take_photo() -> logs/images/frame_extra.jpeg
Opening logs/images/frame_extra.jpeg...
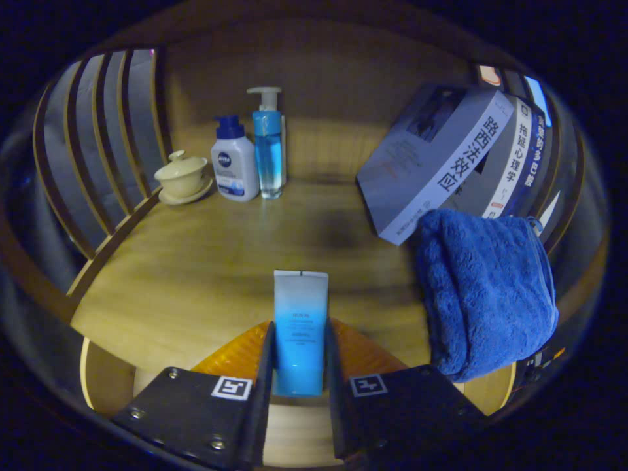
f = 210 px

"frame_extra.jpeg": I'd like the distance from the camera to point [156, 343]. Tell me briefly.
Close to 4.8 inches.
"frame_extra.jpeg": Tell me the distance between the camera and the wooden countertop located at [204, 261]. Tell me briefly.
It's about 7.9 inches away.
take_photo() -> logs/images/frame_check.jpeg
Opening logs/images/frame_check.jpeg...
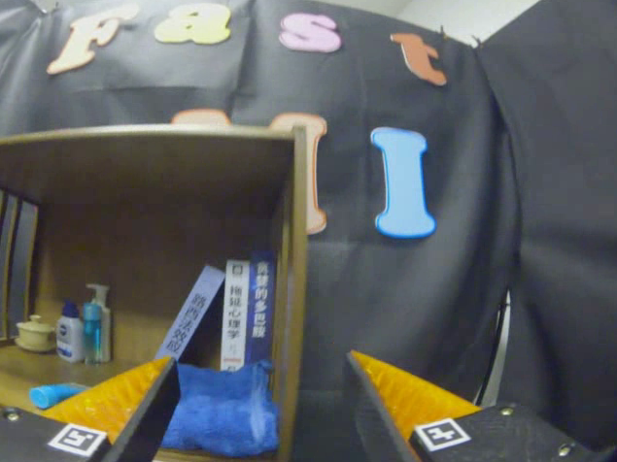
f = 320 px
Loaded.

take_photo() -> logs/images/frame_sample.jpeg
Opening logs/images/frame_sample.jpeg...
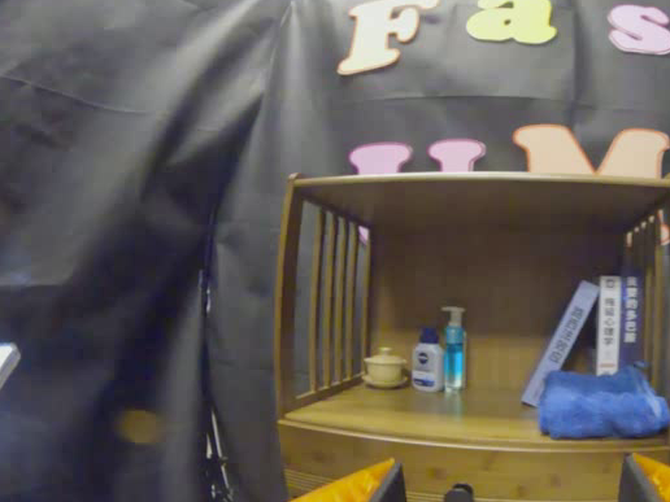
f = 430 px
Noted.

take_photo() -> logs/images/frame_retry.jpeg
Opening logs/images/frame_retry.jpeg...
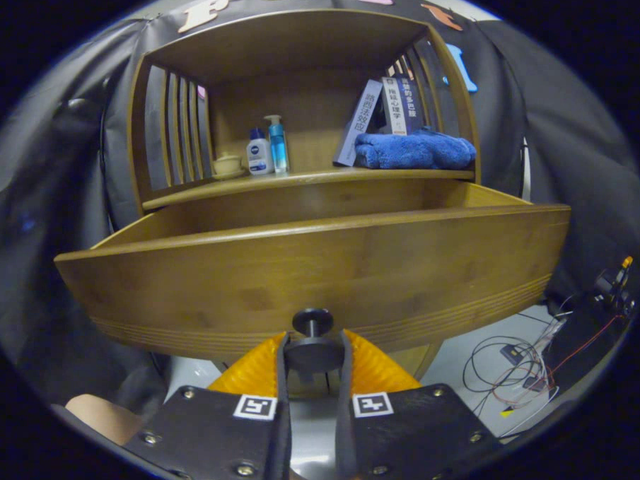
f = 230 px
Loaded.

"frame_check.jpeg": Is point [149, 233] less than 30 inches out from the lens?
Yes
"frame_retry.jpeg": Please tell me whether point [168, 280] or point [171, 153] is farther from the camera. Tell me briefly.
Point [171, 153] is farther.
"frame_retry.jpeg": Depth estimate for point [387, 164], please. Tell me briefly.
Roughly 11.3 inches from the viewpoint.
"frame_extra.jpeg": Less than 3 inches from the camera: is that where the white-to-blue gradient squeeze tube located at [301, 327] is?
No
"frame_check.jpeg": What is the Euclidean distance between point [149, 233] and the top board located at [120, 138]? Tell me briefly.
Somewhere around 13.5 inches.
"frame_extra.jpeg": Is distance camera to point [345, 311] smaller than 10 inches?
Yes
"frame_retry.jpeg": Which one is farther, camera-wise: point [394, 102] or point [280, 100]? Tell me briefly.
It's point [280, 100].
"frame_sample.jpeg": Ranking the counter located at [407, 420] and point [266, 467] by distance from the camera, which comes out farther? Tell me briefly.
Point [266, 467] lies farther out.
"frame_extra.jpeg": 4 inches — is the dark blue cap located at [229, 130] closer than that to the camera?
No
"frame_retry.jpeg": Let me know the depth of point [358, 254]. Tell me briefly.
Around 5.4 inches.
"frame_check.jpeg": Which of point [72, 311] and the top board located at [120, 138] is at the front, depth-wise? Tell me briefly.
The top board located at [120, 138] sits closer.
